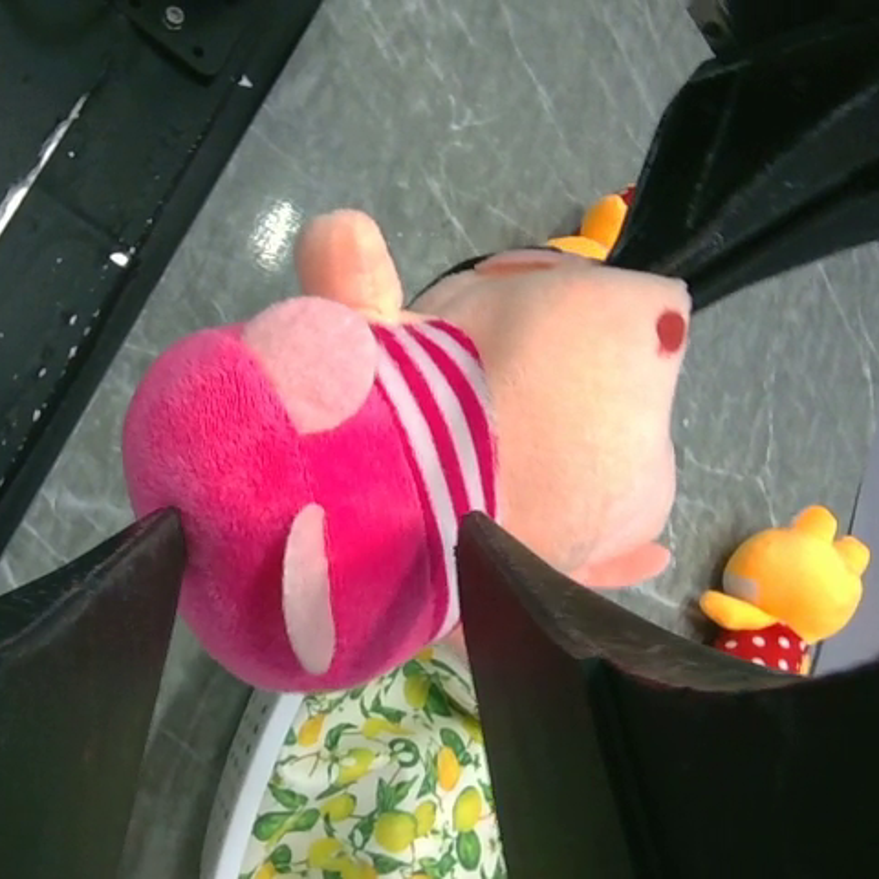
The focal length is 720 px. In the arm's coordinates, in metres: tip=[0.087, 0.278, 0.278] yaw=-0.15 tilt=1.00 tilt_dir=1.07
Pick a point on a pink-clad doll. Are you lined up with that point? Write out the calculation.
Pink-clad doll: at (325, 434)
Spot straight below the gripper: (315, 524)
Gap right in the image ≈ -0.005 m
Gap up in the image ≈ 0.018 m
Image right, in the arm's axes = (cos(yaw), sin(yaw)) = (cos(-0.15), sin(-0.15)) = (0.989, -0.149)
Image up, in the arm's axes = (-sin(yaw), cos(yaw)) = (0.149, 0.989)
Move = gap right × image right + gap up × image up = -0.005 × (0.989, -0.149) + 0.018 × (0.149, 0.989) = (-0.002, 0.019) m
Goal = tip + move = (0.087, 0.278) + (-0.002, 0.019) = (0.085, 0.297) m
Distance to move = √((-0.002)² + 0.019²) = 0.019 m
Lined up (within 0.02 m)? 0.019 < 0.02, so yes
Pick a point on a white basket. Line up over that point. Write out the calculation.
White basket: at (268, 715)
Spot straight below the gripper: (315, 524)
Gap right in the image ≈ 0.065 m, after correcting for the viewing angle (in raw pixels, the point is left of the landing spot)
Gap up in the image ≈ -0.110 m
Image right, in the arm's axes = (cos(yaw), sin(yaw)) = (cos(-0.15), sin(-0.15)) = (0.989, -0.149)
Image up, in the arm's axes = (-sin(yaw), cos(yaw)) = (0.149, 0.989)
Move = gap right × image right + gap up × image up = 0.065 × (0.989, -0.149) + (-0.110) × (0.149, 0.989) = (0.048, -0.118) m
Goal = tip + move = (0.087, 0.278) + (0.048, -0.118) = (0.135, 0.160) m
Distance to move = √(0.048² + (-0.118)²) = 0.127 m
Already lined up (within 0.02 m)? 0.127 ≥ 0.02, so no
